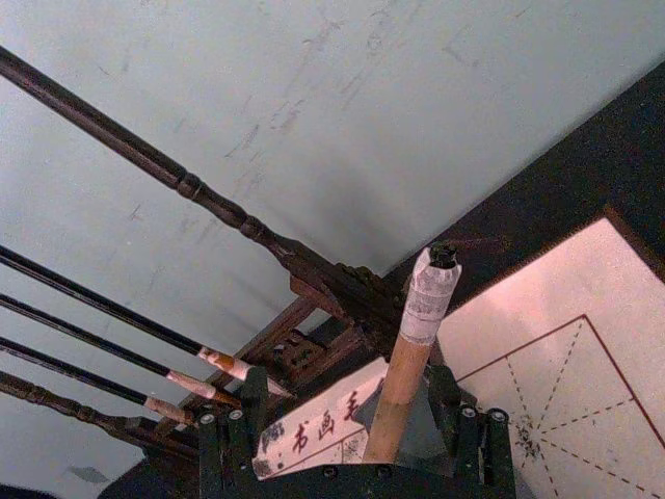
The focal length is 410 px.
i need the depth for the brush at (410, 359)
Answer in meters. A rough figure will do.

0.16 meters

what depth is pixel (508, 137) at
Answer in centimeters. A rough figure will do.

32 centimeters

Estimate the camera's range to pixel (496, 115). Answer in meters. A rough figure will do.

0.31 meters

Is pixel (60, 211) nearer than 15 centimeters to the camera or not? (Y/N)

N

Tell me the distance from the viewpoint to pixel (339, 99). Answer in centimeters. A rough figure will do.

30 centimeters

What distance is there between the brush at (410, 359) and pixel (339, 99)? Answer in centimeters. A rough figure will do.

21 centimeters

